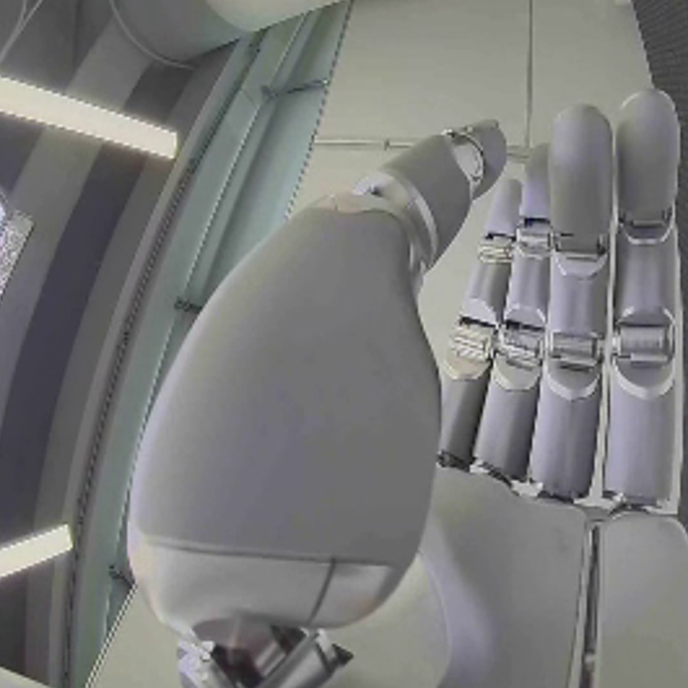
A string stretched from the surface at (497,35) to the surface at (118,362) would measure 1890 millimeters.
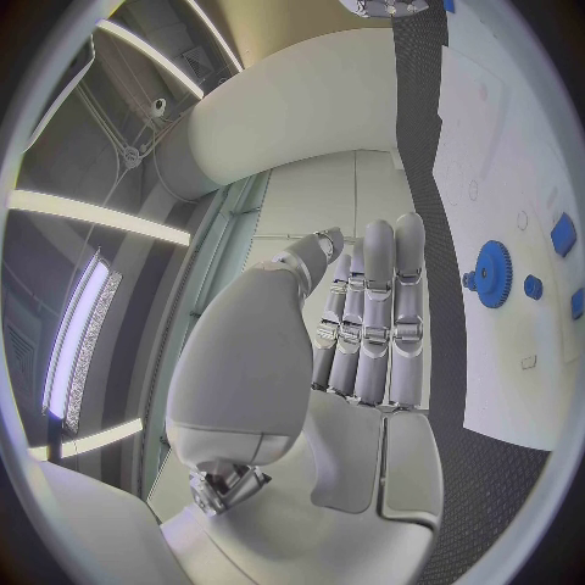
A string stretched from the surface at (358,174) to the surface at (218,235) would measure 1649 millimeters.
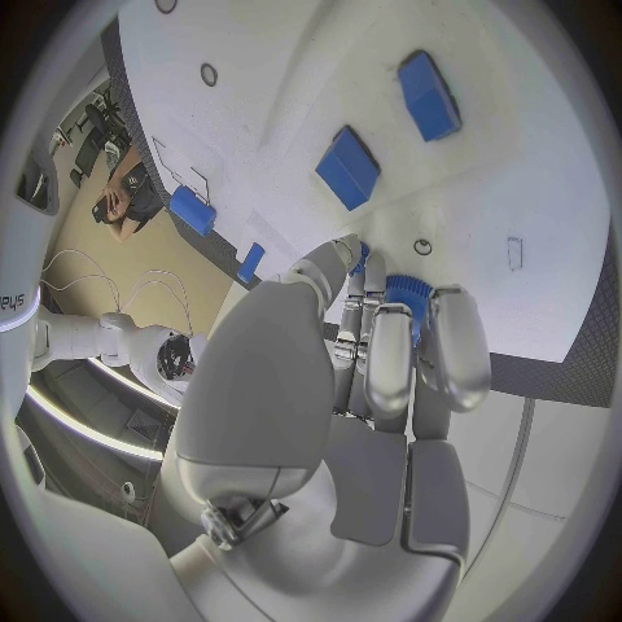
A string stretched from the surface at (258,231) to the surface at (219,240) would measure 232 millimeters.
